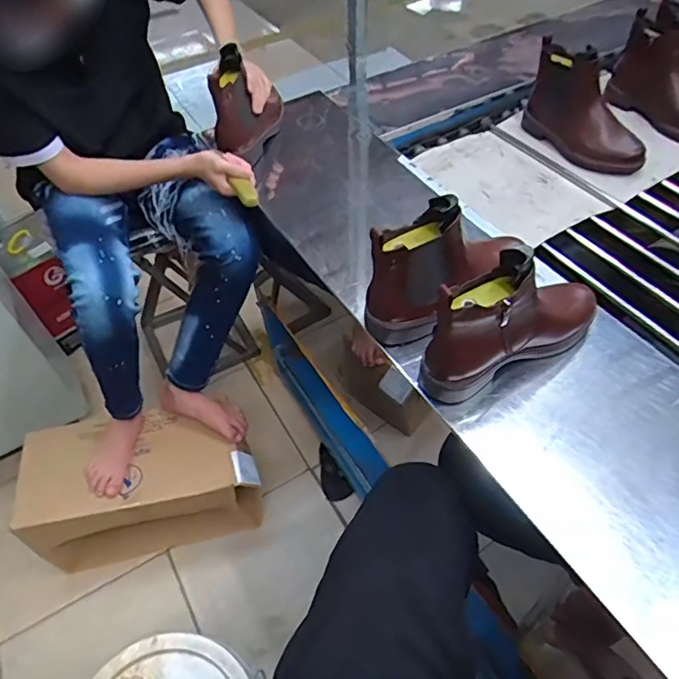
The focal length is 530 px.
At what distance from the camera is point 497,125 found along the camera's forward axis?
1.126 meters

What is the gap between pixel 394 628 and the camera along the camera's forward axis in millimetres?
537

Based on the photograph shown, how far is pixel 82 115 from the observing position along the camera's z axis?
954mm

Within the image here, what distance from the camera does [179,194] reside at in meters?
1.030

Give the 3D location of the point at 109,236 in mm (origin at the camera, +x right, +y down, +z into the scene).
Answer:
(-391, -174, 903)

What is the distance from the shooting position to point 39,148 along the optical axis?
37.02 inches

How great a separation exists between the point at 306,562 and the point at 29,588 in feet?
2.081

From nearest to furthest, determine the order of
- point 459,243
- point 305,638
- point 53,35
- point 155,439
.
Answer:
point 305,638 < point 459,243 < point 53,35 < point 155,439

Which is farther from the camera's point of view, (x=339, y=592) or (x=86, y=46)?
(x=86, y=46)

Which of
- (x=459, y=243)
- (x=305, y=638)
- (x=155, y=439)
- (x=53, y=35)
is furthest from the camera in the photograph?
(x=155, y=439)

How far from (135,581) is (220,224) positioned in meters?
0.897

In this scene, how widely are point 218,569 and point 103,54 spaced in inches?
42.38

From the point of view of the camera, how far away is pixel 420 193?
896 mm

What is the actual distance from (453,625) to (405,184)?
66.9 cm

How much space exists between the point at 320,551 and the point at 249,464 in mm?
319

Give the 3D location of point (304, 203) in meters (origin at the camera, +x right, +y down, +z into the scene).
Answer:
(-0.061, -0.234, 0.916)

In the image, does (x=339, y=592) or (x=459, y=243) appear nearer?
(x=339, y=592)

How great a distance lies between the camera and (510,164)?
1.021 m

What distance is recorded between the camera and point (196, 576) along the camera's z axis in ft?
3.974

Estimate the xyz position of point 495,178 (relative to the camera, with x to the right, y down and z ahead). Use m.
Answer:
(0.292, -0.303, 0.998)

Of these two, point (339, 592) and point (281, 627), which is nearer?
point (339, 592)

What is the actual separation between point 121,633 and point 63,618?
13.5 cm

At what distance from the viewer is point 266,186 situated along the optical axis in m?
1.111
